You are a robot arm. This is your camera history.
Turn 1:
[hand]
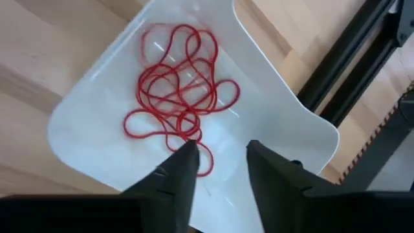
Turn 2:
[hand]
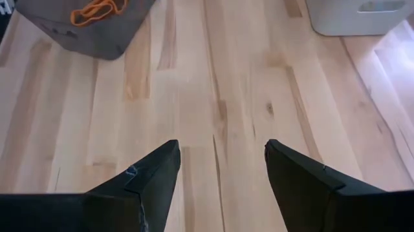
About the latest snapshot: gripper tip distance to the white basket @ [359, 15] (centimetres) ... 32.0
